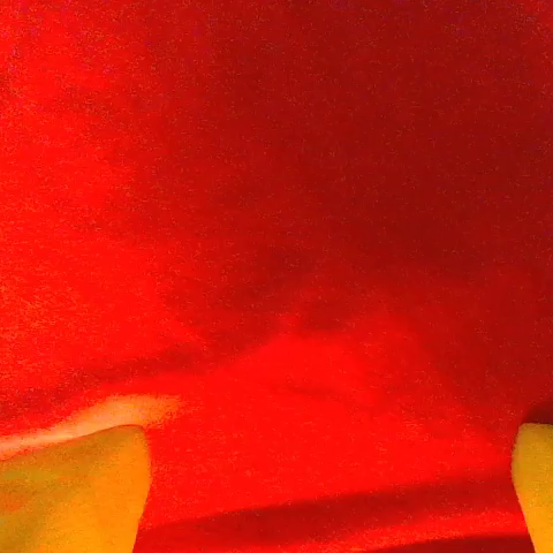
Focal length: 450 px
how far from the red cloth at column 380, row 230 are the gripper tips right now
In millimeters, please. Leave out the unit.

46

